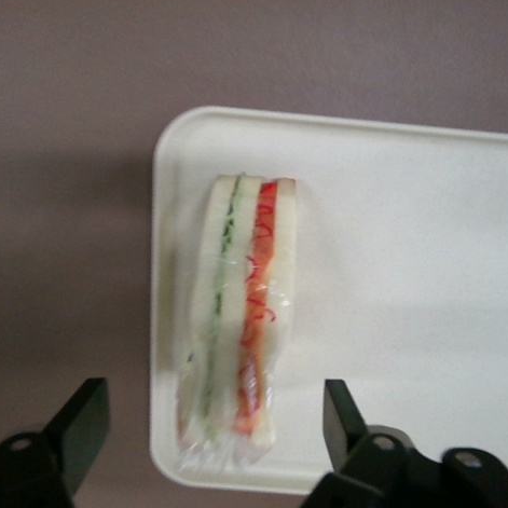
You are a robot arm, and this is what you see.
- width of the sandwich? (Unit: cm) Digits only.
= 4.8
- Can you tell how far the cream tray is from the camera? (Unit: cm) Digits only.
= 27.4
- Could you estimate how far the sandwich is from the camera? (Unit: cm) Digits only.
= 19.3
- Taking depth into account, what's the distance between the sandwich at (237, 314) and the cream tray at (420, 314)? (Unit: cm) Digits only.
= 14.3
